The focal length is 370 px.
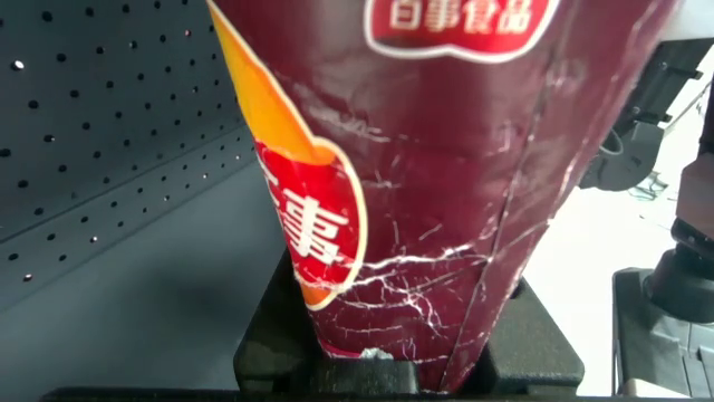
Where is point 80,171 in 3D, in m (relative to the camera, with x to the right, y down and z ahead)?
(-0.220, -0.028, 0.287)

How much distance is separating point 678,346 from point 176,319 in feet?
1.906

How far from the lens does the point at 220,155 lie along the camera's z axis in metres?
0.412

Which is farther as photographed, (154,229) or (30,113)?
(154,229)

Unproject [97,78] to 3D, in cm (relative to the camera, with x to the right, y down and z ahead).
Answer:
(-19.9, -9.7, 27.6)

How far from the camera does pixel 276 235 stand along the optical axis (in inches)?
14.73

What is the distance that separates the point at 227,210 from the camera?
391 mm

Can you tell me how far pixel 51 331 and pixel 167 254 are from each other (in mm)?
97

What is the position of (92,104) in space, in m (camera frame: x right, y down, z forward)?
(-0.204, -0.078, 0.278)

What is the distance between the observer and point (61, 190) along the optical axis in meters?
0.278

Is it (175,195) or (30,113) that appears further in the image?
(175,195)

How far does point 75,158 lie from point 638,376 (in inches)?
24.02

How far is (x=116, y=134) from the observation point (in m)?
0.302

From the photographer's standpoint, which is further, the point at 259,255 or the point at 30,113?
the point at 259,255

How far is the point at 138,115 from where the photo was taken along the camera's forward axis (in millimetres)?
313

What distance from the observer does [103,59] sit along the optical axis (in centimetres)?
27.4

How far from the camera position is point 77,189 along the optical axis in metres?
0.289

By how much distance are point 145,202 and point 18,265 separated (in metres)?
0.104

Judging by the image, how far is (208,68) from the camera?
35.7cm

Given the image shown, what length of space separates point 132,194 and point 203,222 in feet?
0.223

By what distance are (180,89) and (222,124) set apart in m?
0.065
